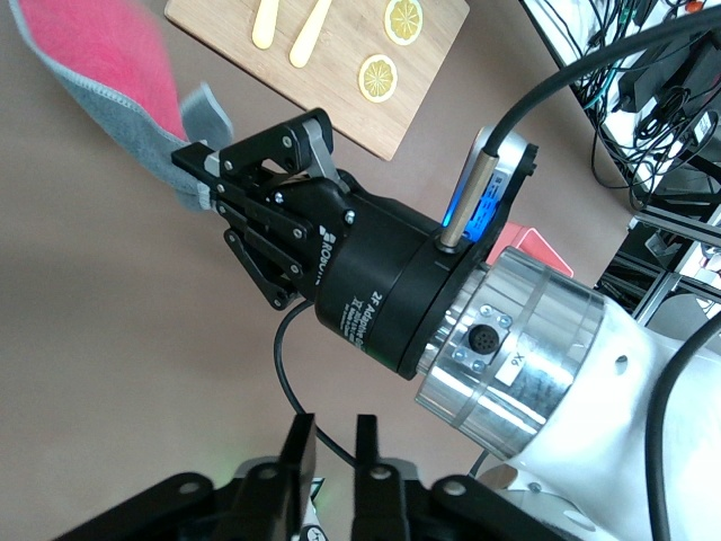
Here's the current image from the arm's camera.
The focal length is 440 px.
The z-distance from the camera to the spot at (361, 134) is 62.5 centimetres.
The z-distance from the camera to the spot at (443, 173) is 75.6 centimetres.
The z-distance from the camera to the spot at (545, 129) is 86.1 centimetres.
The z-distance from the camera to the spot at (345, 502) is 103.1 centimetres.
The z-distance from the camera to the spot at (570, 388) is 18.9 centimetres.
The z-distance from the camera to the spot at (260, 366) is 71.5 centimetres.
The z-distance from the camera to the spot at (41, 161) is 43.8 centimetres.
